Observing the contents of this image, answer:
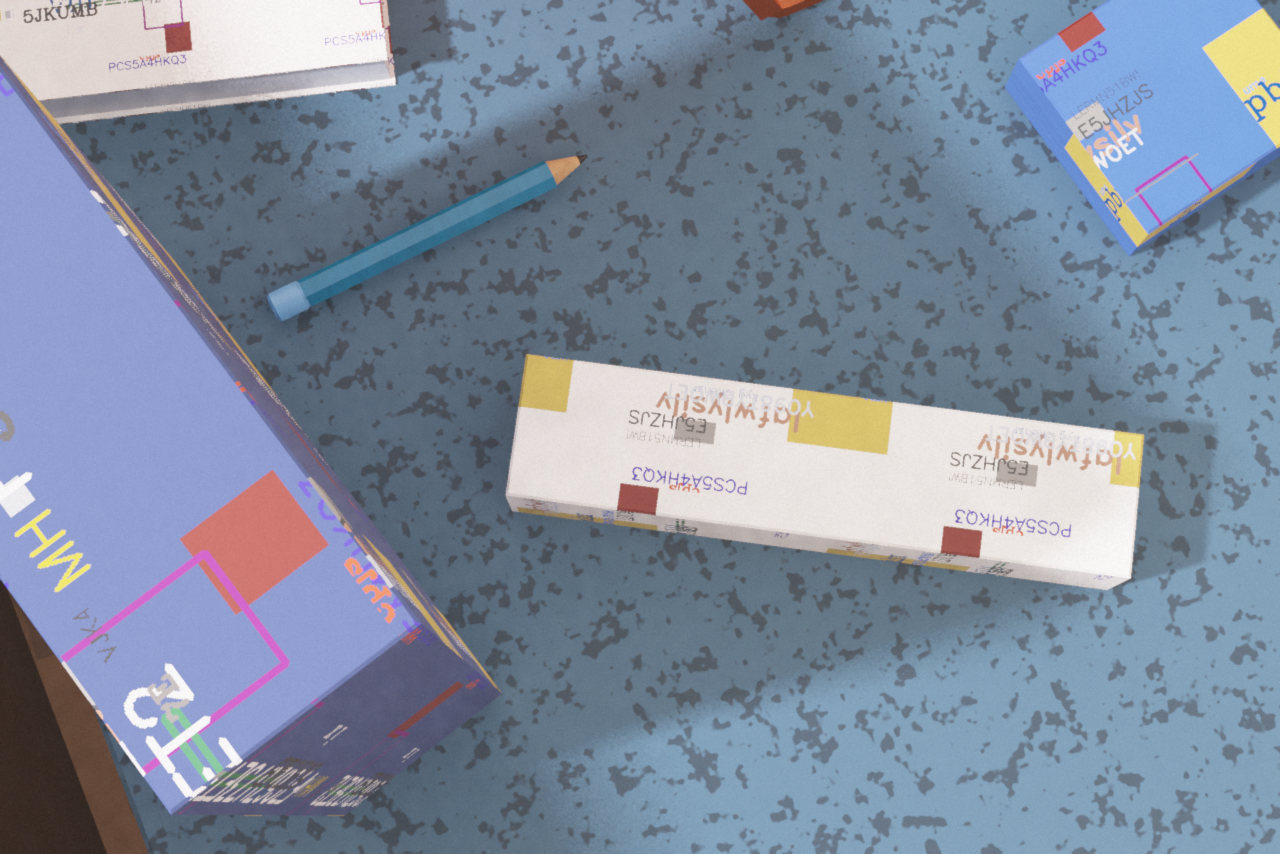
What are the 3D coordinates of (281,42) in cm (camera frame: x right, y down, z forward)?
(-11.6, -12.5, 70.0)

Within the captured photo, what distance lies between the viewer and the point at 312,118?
2.367 ft

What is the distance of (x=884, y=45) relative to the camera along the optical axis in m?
0.726

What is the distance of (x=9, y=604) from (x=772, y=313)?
0.903 metres

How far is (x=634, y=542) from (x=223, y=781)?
270mm

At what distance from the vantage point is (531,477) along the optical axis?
66.3cm

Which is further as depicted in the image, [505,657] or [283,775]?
[505,657]

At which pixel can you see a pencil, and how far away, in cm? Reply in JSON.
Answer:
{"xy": [420, 237], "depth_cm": 70.4}

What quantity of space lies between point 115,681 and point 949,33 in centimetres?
40.3

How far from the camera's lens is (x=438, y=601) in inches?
27.27

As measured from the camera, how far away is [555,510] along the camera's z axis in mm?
682

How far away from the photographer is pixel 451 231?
70.7cm

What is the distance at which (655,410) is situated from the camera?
66.7cm

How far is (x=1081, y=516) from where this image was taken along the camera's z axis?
0.661 metres

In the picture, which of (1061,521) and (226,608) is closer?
(226,608)

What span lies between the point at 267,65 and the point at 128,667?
310 mm

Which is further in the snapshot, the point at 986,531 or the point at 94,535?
the point at 986,531

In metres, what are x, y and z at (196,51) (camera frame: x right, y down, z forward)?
(-0.144, -0.122, 0.700)
